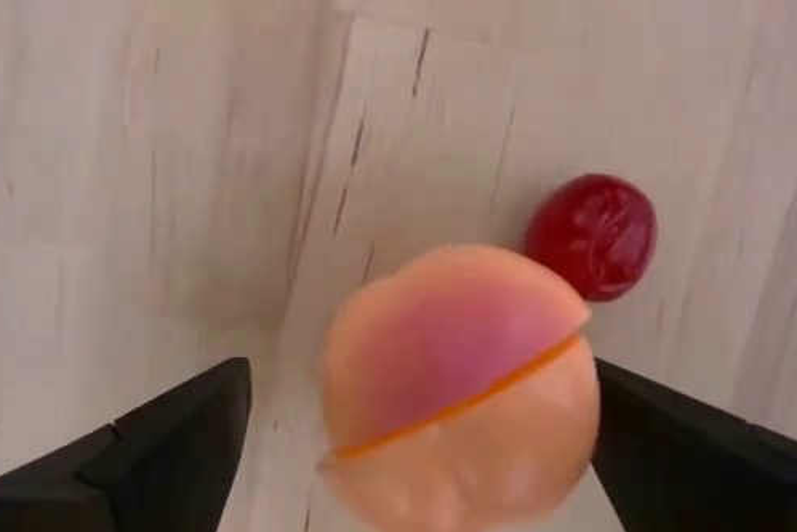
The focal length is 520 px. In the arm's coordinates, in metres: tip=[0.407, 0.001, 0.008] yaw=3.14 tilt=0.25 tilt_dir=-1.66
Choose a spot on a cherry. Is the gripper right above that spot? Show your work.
Cherry: pixel (592, 229)
Spot straight below the gripper: (421, 376)
Gap right in the image ≈ 0.033 m
Gap up in the image ≈ 0.031 m
Image right, in the arm's axes = (cos(yaw), sin(yaw)) = (cos(3.14), sin(3.14)) = (-1.000, 0.002)
Image up, in the arm's axes = (-sin(yaw), cos(yaw)) = (-0.002, -1.000)
Move = gap right · image right + gap up · image up = 0.033 · (-1.000, 0.002) + 0.031 · (-0.002, -1.000) = (-0.033, -0.031) m
New position = tip + move = (0.407, 0.001) + (-0.033, -0.031) = (0.374, -0.030) m
Length of the move = √((-0.033)² + (-0.031)²) = 0.045 m
Lined up (within 0.02 m)? 0.045 ≥ 0.02, so no
